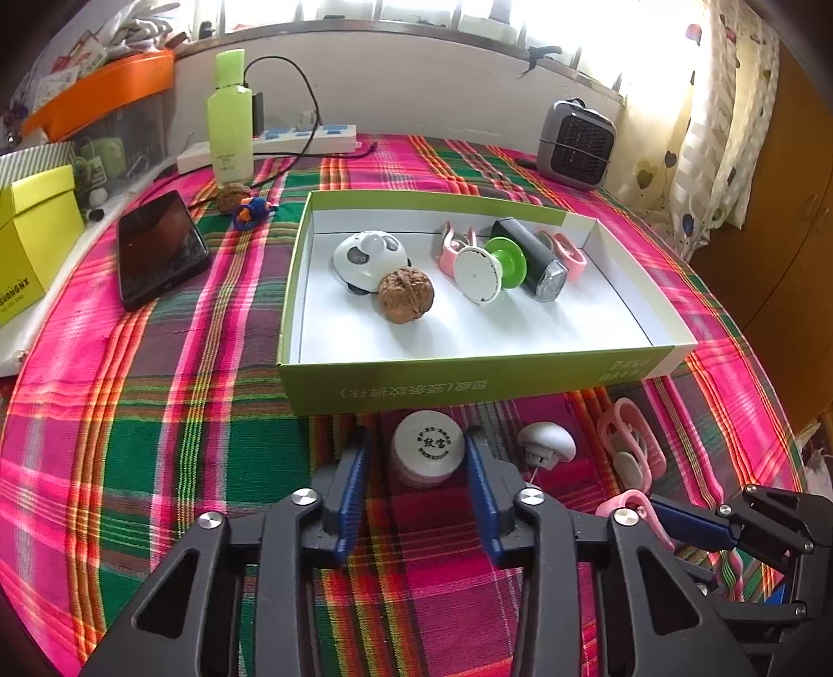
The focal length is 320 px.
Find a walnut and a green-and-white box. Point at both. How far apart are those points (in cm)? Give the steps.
Walnut: at (406, 290), depth ≈ 15.4 cm
Green-and-white box: at (611, 327), depth ≈ 19.5 cm
Gap in the image plane ≈ 14.3 cm
Depth gap = 19.5 - 15.4 = 4.1 cm
Distance = sqrt(gap in the image plane^2 + depth gap^2) = sqrt(14.3^2 + 4.1^2) = 14.9 cm
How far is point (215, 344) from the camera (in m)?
0.145
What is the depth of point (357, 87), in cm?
41.0
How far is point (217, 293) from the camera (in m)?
0.165
